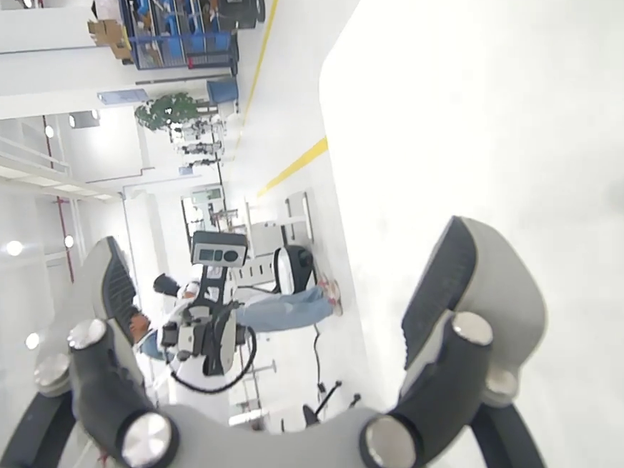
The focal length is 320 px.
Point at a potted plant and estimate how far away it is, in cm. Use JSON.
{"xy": [173, 108], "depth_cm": 503.3}
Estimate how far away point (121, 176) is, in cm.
672.5
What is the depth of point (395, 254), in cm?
41.5
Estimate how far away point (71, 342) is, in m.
0.077
